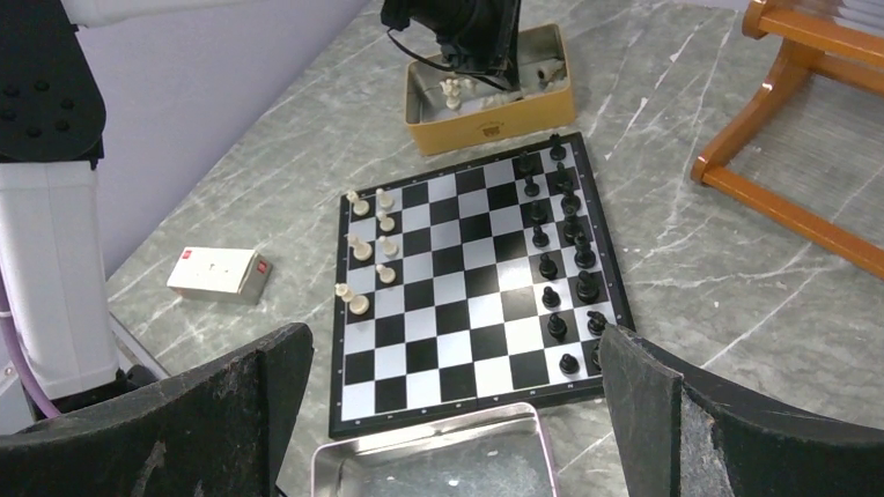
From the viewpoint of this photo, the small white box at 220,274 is 0.562 metres away.
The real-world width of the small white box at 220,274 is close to 0.061 metres.
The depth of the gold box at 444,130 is 0.565 metres.
